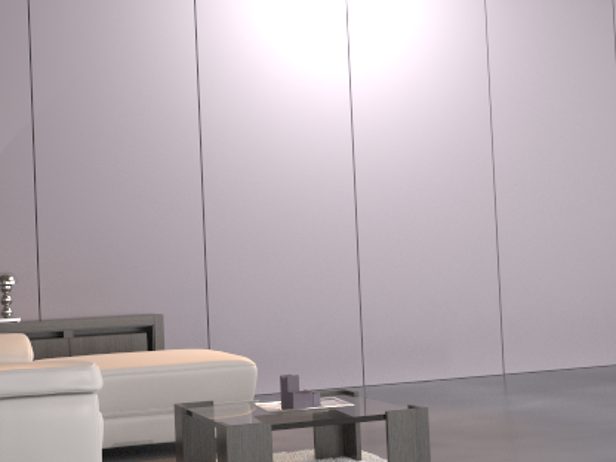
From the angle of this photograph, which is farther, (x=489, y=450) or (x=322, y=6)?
(x=322, y=6)

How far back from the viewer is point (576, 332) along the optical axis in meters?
8.98

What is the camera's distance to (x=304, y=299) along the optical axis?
333 inches

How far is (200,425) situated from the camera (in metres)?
5.15

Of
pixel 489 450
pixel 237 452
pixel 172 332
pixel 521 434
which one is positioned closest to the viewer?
pixel 237 452

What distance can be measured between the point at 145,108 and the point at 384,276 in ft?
6.12

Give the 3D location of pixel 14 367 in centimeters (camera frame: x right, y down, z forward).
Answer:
(-83, 39, 384)

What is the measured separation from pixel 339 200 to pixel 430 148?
28.7 inches

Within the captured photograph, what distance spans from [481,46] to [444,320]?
1884mm

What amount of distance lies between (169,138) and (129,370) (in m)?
2.81

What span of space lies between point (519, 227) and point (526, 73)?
1070 millimetres

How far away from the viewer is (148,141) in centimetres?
821

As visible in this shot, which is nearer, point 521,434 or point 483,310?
point 521,434

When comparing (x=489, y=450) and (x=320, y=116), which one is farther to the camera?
(x=320, y=116)

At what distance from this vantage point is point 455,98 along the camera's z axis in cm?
880

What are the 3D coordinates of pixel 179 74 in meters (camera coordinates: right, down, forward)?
(-0.79, -0.97, 8.29)

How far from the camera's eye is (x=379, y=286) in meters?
8.60

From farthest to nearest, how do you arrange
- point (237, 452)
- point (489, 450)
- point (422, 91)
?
point (422, 91) > point (489, 450) > point (237, 452)

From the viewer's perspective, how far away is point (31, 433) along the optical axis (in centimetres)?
381

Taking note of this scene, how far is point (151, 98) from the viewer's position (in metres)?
8.23

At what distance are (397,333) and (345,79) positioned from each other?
1704 mm

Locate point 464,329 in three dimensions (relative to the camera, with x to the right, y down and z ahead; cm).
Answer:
(105, 66, 875)

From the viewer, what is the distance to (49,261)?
803 centimetres
